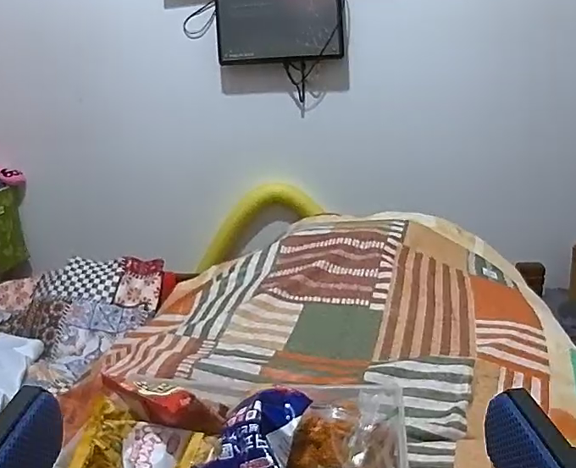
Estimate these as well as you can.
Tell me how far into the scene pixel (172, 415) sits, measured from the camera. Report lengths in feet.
1.2 ft
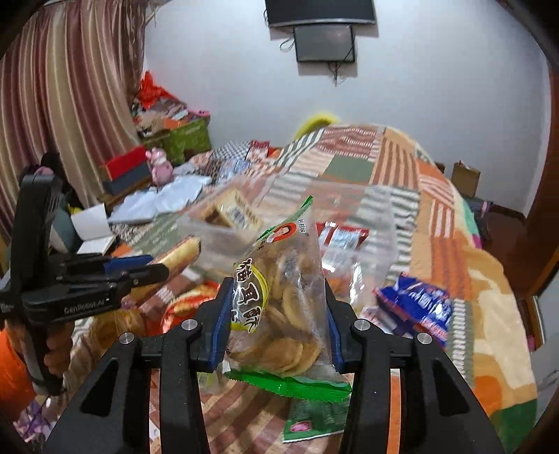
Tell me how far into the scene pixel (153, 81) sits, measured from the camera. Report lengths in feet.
5.0 ft
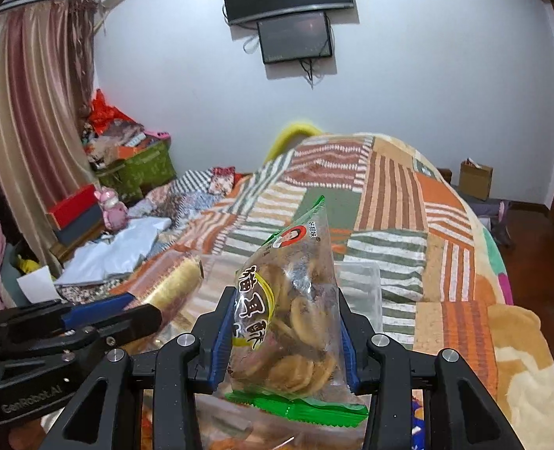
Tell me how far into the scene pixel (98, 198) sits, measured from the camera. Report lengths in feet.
2.9 ft
